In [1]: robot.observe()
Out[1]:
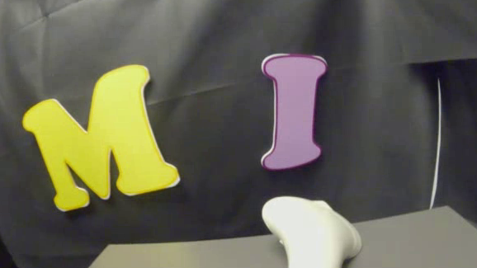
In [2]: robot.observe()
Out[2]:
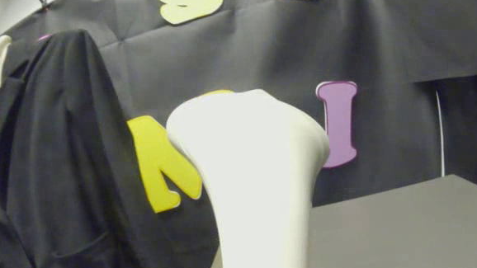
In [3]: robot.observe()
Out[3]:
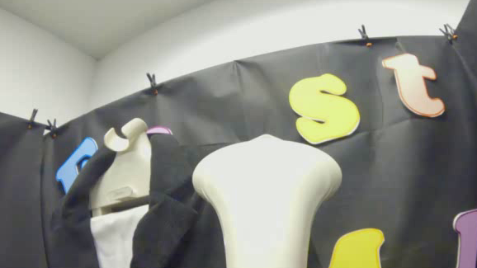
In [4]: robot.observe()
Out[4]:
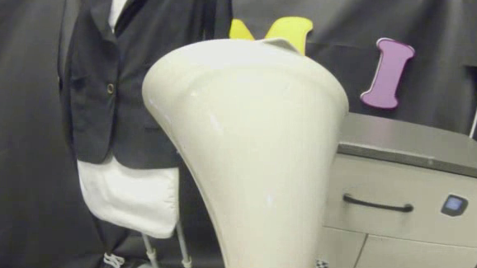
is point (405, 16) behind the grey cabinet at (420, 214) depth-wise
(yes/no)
yes
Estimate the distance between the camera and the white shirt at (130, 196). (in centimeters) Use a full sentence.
The white shirt at (130, 196) has a depth from the camera of 55.6 cm.
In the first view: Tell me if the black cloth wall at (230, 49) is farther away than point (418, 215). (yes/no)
yes
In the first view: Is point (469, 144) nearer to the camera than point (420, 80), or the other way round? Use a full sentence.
Of point (420, 80) and point (469, 144), the camera is closer to point (469, 144).
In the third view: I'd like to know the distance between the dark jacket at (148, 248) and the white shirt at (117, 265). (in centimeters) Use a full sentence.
The vector from the dark jacket at (148, 248) to the white shirt at (117, 265) has a length of 8.0 cm.
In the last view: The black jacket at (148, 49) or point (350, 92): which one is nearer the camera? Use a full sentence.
Of the black jacket at (148, 49) and point (350, 92), nearest the camera position is the black jacket at (148, 49).
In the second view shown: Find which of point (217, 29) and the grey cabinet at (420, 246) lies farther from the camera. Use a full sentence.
Of point (217, 29) and the grey cabinet at (420, 246), the one with the larger depth is point (217, 29).
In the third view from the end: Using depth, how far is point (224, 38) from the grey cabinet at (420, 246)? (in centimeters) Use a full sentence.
The distance separating point (224, 38) and the grey cabinet at (420, 246) is roughly 73.0 cm.
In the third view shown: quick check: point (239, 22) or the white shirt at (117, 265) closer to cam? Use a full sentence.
In the depth comparison of point (239, 22) and the white shirt at (117, 265), the closer one is the white shirt at (117, 265).
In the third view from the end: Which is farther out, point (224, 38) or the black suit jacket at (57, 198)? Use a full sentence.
Comparing point (224, 38) with the black suit jacket at (57, 198), the object at greater depth is point (224, 38).
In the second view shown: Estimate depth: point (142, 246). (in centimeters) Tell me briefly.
The range from the camera to point (142, 246) is 30.5 cm.
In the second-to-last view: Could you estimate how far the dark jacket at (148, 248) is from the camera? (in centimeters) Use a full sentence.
The z-distance from the camera to the dark jacket at (148, 248) is 24.0 cm.
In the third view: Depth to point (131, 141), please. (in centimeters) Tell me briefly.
The image puts point (131, 141) at a depth of 37.9 cm.
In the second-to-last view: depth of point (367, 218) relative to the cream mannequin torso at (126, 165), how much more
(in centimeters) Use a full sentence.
How much farther point (367, 218) is than the cream mannequin torso at (126, 165) from the camera: 22.1 cm.
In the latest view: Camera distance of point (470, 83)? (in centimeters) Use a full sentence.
From where the picture was taken, point (470, 83) is about 64.8 cm away.
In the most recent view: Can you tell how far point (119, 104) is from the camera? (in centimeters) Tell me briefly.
Along the camera's viewing axis, point (119, 104) is 53.3 cm out.
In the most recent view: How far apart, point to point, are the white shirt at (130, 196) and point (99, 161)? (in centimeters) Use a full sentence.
Measured in 3D, the distance from the white shirt at (130, 196) to point (99, 161) is 12.1 cm.
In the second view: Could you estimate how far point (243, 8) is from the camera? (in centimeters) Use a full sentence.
The estimated depth of point (243, 8) from the camera is 72.1 cm.
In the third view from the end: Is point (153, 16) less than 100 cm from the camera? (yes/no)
yes
